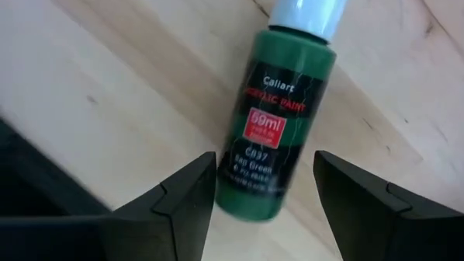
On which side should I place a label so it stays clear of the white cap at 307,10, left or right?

left

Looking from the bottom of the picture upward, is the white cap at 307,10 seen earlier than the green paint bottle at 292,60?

no

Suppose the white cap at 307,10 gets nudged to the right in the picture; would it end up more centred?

no

